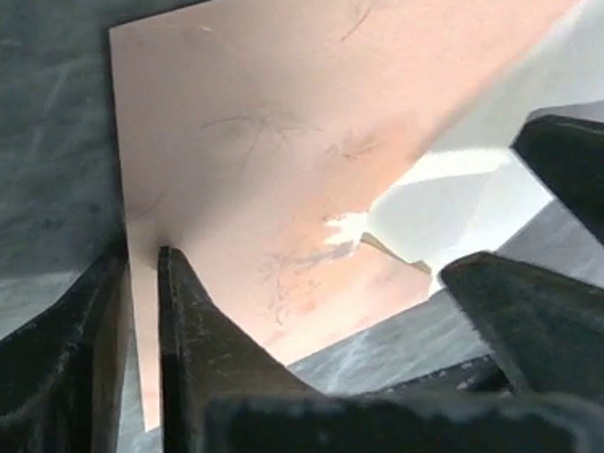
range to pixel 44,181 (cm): 11.6
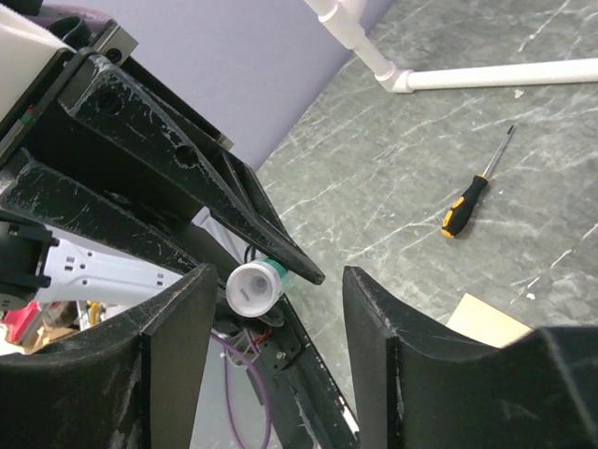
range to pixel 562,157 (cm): 45.8
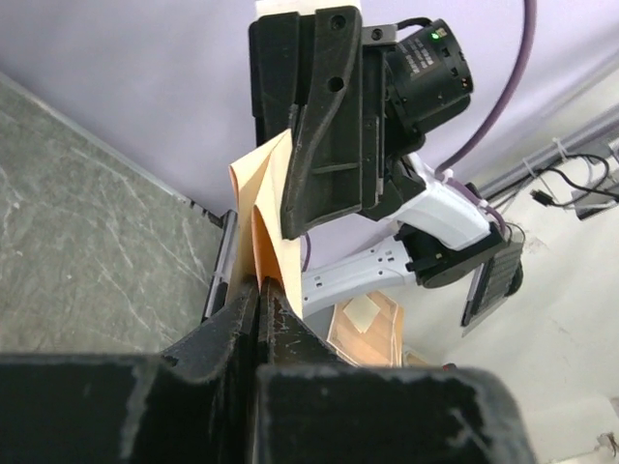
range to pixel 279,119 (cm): 19.7
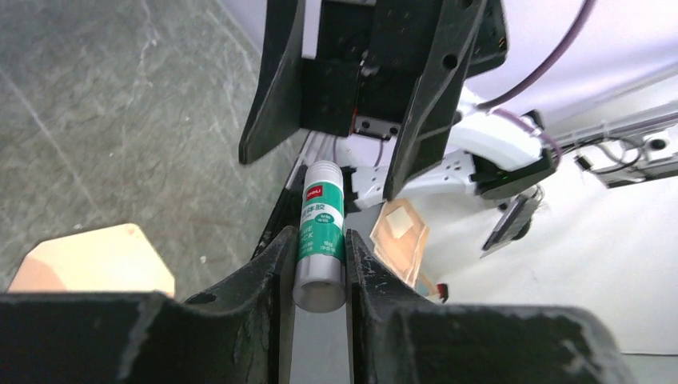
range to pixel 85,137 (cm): 41.1
